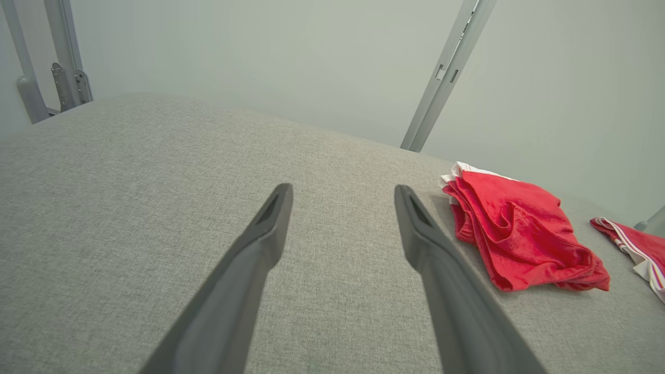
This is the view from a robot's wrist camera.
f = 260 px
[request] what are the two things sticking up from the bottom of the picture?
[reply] those look like the grey fingers of the gripper.
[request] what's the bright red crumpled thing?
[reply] it's a bunched-up piece of red fabric with some white on it, maybe a garment.
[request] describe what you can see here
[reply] a gripper's two grey fingers reach out over a wide surface covered in grey fabric. two red and white pieces of cloth lie on the right, one of them cut off by the edge of the picture. behind the surface there's a pale wall or panel with metal posts.
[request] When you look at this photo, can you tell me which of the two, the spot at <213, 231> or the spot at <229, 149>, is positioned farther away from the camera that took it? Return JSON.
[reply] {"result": "spot at <229, 149>"}
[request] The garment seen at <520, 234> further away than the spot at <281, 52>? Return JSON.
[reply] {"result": false}
